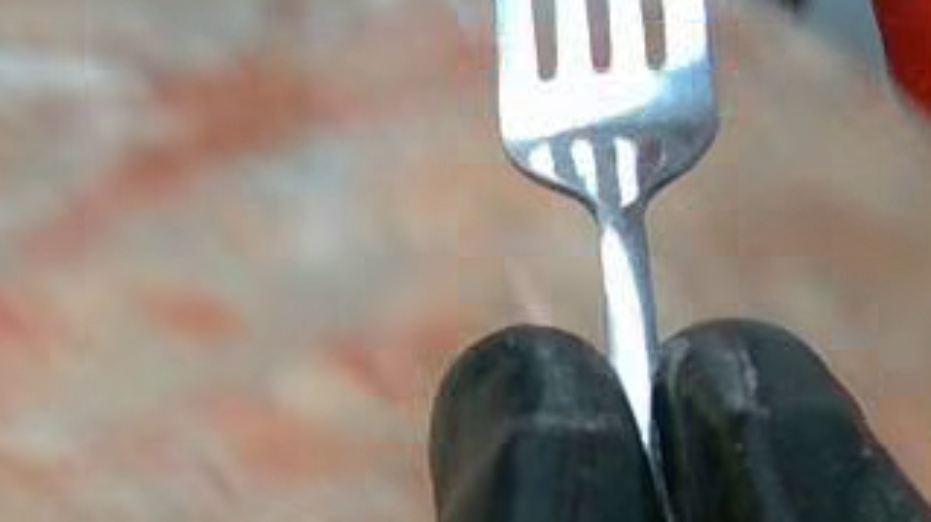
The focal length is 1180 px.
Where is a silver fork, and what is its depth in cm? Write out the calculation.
Location: (611, 132)
Endpoints: (499, 123), (714, 101)
Size in pixels = √((714 − 499)² + (123 − 101)²) = 216 px
True size ≈ 2.2 cm
Depth = focal length × true size ÷ size in pixels = 1180 × 2.2 ÷ 216 = 12.0 cm
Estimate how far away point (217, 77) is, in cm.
41.8
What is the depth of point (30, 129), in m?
0.384
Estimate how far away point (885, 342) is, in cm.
31.7
